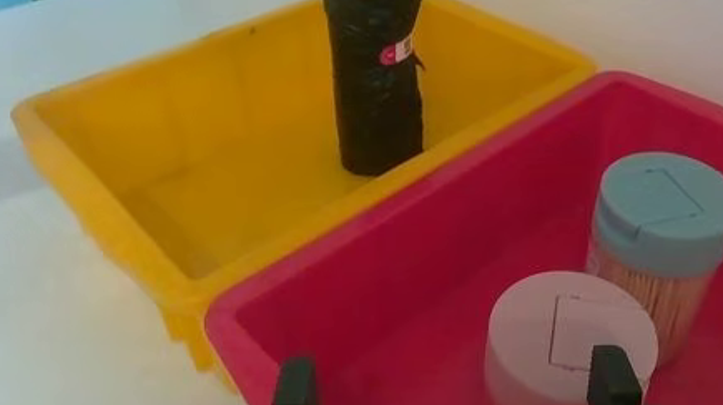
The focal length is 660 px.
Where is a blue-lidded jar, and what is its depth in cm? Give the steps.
Location: (663, 200)
Edge pixels: (593, 222), (710, 277)
Apparent span = sqrt((710 - 593)^2 + (277 - 222)^2) = 129 px
True span: about 4.4 cm
Depth = focal length * true span / apparent span = 660 * 4.4 / 129 = 22.5 cm
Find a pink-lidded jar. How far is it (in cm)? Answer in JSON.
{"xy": [572, 342], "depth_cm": 18.4}
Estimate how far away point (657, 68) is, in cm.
36.0
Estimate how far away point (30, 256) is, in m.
0.32
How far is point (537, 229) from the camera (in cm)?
32.7
